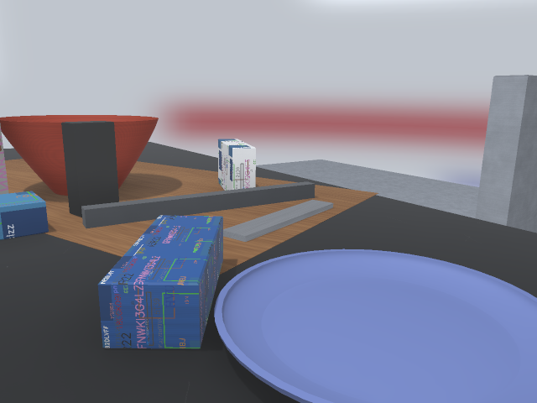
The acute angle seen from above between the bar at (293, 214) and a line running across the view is 54 deg.
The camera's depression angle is 13 deg.
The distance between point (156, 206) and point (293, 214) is 124 mm.
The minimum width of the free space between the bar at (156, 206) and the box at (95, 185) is 23 mm.
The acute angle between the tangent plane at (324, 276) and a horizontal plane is 11 deg.
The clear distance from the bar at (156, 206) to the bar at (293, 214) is 22 mm.
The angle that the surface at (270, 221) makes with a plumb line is 89 deg.
